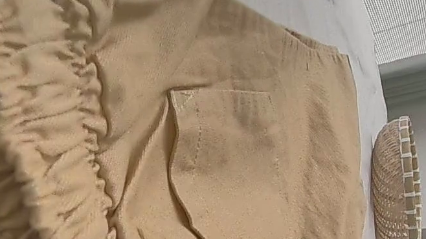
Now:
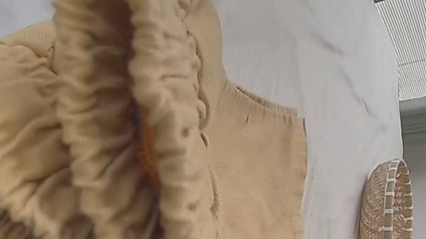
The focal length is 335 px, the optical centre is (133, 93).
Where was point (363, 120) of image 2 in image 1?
[360, 79]
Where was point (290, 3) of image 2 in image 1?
out of view
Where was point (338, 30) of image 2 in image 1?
out of view
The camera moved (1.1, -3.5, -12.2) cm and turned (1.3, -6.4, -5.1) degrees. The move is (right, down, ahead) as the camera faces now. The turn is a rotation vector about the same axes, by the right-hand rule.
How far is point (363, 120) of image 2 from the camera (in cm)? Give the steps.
Match in image 1: (360, 79)
Lens distortion: too large to triangulate
Estimated depth ≈ 71.4 cm
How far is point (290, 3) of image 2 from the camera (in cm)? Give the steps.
Match in image 1: out of view, so can't triangulate
Estimated depth ≈ 50.7 cm
